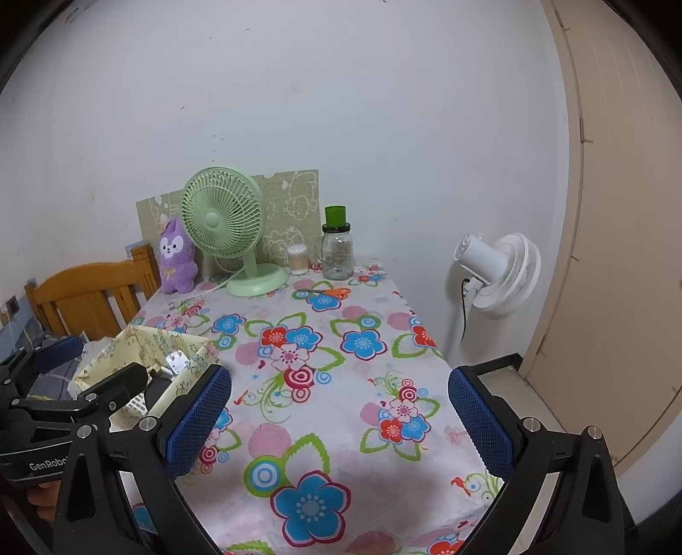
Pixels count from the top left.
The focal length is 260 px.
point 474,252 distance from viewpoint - 67.4cm
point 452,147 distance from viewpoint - 67.9cm
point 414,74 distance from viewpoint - 55.4cm
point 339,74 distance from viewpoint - 54.5cm
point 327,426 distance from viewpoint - 30.8cm
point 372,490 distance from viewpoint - 22.4cm
